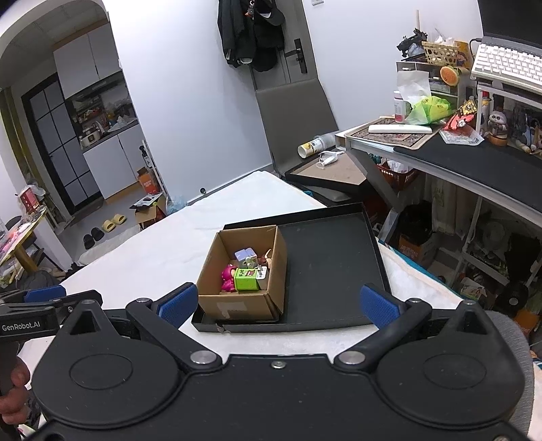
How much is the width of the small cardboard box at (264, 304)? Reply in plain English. I'd put it at 17.2 centimetres.
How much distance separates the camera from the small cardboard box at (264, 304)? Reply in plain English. 41.9 centimetres.
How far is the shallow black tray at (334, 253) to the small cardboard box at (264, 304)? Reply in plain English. I'd say 23.1 centimetres.
